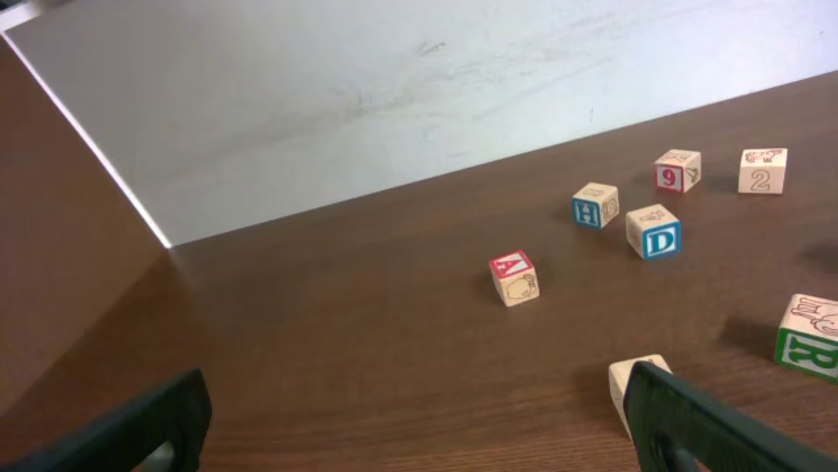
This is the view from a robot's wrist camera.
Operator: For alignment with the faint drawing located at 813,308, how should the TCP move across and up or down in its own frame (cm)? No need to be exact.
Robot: right: 22 centimeters; down: 7 centimeters
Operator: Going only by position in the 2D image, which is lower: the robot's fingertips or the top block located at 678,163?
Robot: the robot's fingertips
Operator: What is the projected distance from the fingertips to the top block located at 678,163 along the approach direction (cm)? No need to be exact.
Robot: 32 centimeters
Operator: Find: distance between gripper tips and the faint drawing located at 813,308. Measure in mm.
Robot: 259 millimeters
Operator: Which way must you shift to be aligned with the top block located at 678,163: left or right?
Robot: right
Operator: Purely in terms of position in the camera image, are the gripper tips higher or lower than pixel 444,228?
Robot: lower
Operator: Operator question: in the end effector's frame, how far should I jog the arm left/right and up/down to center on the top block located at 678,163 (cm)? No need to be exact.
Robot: right: 25 centimeters; down: 4 centimeters
